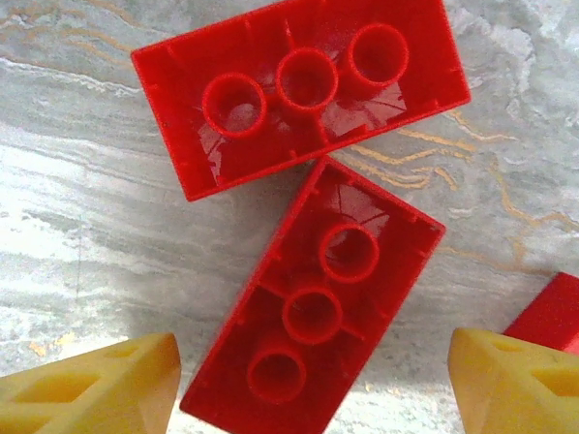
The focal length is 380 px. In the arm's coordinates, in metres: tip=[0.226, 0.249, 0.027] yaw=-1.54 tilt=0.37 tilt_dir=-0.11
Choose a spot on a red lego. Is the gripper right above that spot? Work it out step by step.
Red lego: at (272, 346)
Spot straight below the gripper: (315, 350)
Offset right in the image ≈ -0.010 m
Offset up in the image ≈ 0.005 m
Image right, in the arm's axes = (cos(yaw), sin(yaw)) = (cos(-1.54), sin(-1.54)) = (0.031, -1.000)
Image up, in the arm's axes = (-sin(yaw), cos(yaw)) = (1.000, 0.031)
Move = offset right · image right + offset up · image up = -0.010 · (0.031, -1.000) + 0.005 · (1.000, 0.031) = (0.005, 0.010) m
New position = tip + move = (0.226, 0.249) + (0.005, 0.010) = (0.231, 0.259) m
Length of the move = √(0.005² + 0.010²) = 0.011 m
Lined up (within 0.02 m)? 0.011 < 0.02, so yes
